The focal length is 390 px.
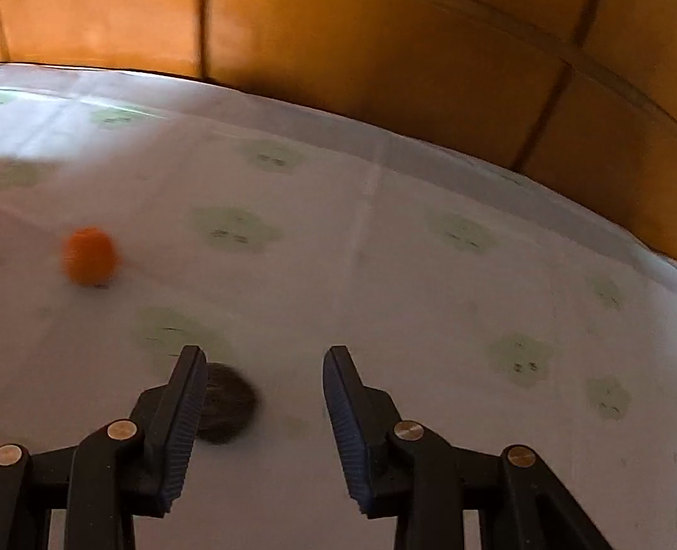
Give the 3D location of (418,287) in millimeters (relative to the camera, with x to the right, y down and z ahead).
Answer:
(60, 10, 285)

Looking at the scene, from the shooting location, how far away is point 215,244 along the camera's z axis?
26.3 centimetres

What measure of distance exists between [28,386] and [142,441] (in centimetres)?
17.0

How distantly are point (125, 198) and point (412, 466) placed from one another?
28.2cm

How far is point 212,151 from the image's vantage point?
0.317m

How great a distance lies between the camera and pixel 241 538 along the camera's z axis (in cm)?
16.2

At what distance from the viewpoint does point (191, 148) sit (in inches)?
12.34

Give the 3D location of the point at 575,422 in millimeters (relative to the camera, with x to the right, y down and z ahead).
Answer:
(190, 114, 248)

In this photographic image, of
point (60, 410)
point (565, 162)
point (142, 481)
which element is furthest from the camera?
point (565, 162)

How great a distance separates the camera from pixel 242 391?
0.622ft

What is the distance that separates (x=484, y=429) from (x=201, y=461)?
176 mm

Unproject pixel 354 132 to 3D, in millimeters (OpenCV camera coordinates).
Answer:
(20, -144, 380)

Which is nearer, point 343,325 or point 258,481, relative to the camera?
point 258,481

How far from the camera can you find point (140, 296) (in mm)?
225

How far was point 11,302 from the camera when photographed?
0.625ft

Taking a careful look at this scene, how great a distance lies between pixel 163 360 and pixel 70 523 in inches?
6.85

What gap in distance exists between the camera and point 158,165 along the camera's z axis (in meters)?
0.293

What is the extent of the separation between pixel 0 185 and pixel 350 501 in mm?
364

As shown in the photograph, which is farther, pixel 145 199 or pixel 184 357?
pixel 145 199

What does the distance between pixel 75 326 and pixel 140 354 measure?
1.90 inches

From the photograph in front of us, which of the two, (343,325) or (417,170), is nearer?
(343,325)

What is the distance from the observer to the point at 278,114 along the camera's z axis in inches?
14.59

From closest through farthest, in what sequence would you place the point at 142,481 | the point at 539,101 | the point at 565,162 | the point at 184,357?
the point at 142,481
the point at 184,357
the point at 539,101
the point at 565,162
